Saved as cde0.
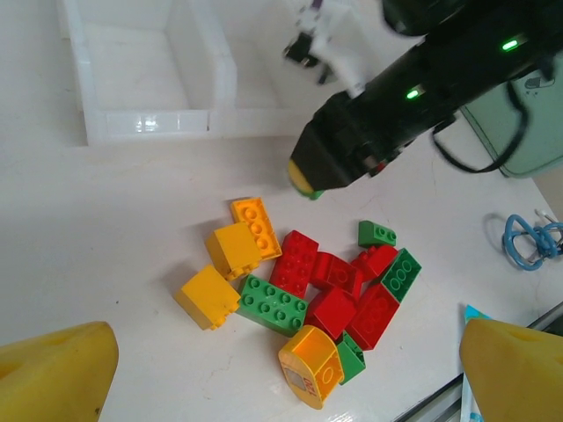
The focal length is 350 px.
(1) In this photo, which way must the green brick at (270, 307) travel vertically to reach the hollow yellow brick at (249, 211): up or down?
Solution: up
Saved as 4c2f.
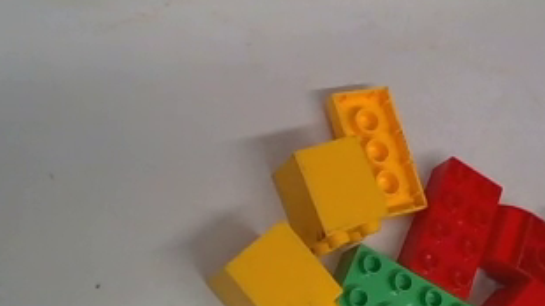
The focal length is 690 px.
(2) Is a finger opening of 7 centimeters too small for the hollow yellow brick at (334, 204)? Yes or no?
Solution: no
